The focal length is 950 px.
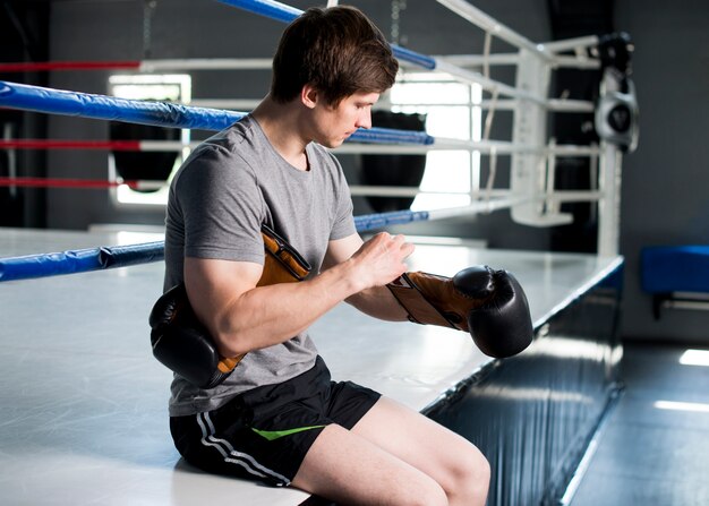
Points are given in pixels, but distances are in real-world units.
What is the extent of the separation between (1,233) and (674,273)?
3.82 metres

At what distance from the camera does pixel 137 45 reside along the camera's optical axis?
24.2 feet

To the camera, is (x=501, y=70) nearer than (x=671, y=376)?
No

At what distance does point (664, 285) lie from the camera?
5793mm

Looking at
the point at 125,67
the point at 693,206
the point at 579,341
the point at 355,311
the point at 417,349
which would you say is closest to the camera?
the point at 417,349

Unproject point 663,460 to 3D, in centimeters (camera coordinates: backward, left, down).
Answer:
(-300, -98, 66)

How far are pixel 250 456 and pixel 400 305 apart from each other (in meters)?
0.38

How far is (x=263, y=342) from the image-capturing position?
1.06 m

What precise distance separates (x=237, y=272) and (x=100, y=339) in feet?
3.52

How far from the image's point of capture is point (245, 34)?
6992 millimetres

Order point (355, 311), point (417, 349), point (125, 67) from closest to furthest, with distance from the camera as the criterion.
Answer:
point (417, 349), point (355, 311), point (125, 67)

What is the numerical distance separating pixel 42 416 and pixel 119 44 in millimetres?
6494

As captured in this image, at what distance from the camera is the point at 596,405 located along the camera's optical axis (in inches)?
134

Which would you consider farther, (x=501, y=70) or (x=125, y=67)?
(x=501, y=70)

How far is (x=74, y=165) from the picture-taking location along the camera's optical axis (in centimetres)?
763

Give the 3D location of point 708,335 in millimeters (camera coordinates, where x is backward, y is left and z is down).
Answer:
(-5875, -2196, 513)

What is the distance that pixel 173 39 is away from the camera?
719cm

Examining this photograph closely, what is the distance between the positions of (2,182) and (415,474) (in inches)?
94.1

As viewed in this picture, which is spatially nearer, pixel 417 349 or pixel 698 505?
pixel 417 349

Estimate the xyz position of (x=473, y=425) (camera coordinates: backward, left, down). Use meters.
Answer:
(-1.74, -0.22, 0.32)

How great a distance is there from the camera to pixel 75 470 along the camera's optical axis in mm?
1153

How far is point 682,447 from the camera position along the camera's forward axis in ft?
10.4

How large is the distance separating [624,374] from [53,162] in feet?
16.5
